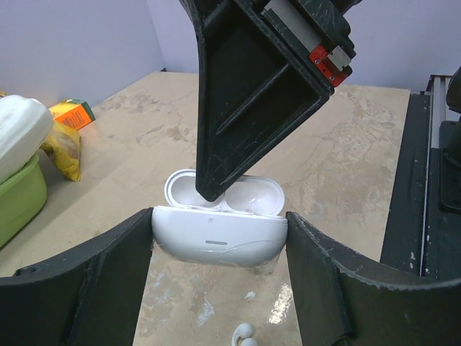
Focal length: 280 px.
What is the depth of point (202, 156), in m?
0.146
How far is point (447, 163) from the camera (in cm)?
37.6
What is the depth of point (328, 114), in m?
0.530
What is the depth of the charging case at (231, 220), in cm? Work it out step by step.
Real size: about 6.3 cm
Endpoints: (154, 209), (287, 228)
Apparent size = sqrt((287 - 154)^2 + (228 - 209)^2) = 134 px
Distance = focal length * real size / apparent size = 280 * 6.3 / 134 = 13.2 cm
